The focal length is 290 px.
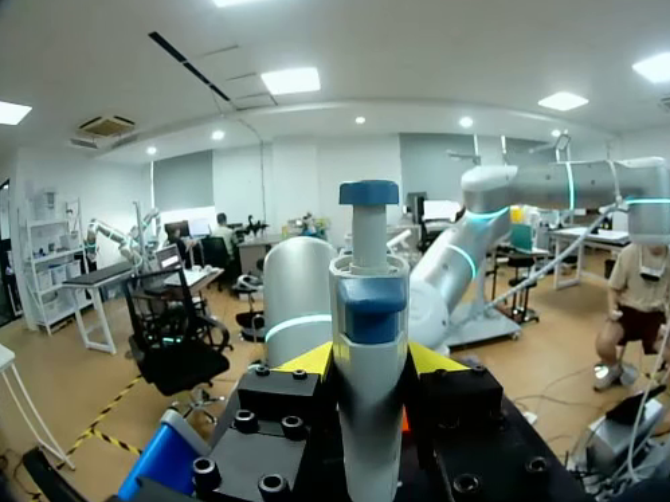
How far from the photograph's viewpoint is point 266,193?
17.347 feet

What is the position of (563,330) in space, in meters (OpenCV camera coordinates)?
(2.059, 0.779, 1.923)

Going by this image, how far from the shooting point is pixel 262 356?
232.2 centimetres

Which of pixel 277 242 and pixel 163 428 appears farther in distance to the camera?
pixel 277 242

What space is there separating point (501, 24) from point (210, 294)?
15.881ft

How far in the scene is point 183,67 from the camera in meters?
1.953

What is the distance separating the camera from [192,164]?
5.188 meters

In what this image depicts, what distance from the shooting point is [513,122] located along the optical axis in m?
3.856

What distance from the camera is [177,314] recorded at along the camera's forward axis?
1545mm

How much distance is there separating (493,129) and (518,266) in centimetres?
353.2

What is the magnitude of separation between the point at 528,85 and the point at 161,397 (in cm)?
486.2

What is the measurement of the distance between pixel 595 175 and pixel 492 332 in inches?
81.52

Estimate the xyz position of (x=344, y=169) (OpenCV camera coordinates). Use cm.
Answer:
(16.0, -150.4, 514.3)

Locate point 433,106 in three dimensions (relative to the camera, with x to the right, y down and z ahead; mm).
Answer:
(1336, -2026, 3453)

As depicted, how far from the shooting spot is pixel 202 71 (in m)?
2.142

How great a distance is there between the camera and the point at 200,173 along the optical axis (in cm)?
522.0

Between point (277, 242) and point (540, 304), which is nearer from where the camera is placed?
point (540, 304)

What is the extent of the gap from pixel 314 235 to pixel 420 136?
3.004 meters

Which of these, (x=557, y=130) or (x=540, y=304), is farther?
(x=557, y=130)

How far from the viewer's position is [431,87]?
9.872ft

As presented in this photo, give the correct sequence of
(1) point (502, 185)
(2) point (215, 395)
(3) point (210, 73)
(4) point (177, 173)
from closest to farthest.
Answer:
(1) point (502, 185), (2) point (215, 395), (3) point (210, 73), (4) point (177, 173)

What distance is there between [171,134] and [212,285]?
2.552 meters

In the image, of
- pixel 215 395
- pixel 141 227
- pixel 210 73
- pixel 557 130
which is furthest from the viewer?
pixel 557 130
